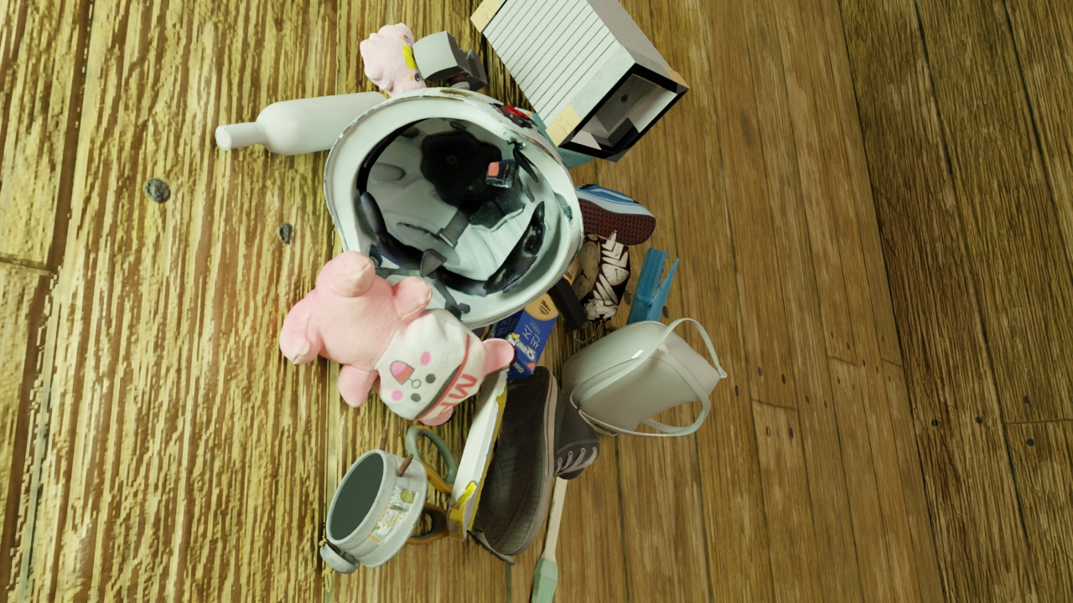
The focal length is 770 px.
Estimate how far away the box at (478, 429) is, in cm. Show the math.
Edge pixels: (502, 340), (457, 540)
True size parallel to the image plane ≈ 22.1 cm
Size in pixels = √((502 - 457)² + (540 - 340)²) = 205 px
Distance = focal length · true size / size in pixels = 770 · 22.1 / 205 = 83.0 cm
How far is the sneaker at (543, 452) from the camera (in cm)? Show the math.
Edge pixels: (570, 403), (473, 531)
True size parallel to the image plane ≈ 19.0 cm
Size in pixels = √((570 - 473)² + (531 - 403)²) = 161 px
Distance = focal length · true size / size in pixels = 770 · 19.0 / 161 = 90.9 cm
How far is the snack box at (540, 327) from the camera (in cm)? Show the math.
Edge pixels: (508, 373), (585, 319)
True size parallel to the image plane ≈ 12.1 cm
Size in pixels = √((585 - 508)² + (373 - 319)²) = 94 px
Distance = focal length · true size / size in pixels = 770 · 12.1 / 94 = 99.1 cm
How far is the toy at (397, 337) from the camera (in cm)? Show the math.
Edge pixels: (317, 277), (476, 393)
True size parallel to the image plane ≈ 19.3 cm
Size in pixels = √((476 - 317)² + (393 - 277)²) = 197 px
Distance = focal length · true size / size in pixels = 770 · 19.3 / 197 = 75.4 cm
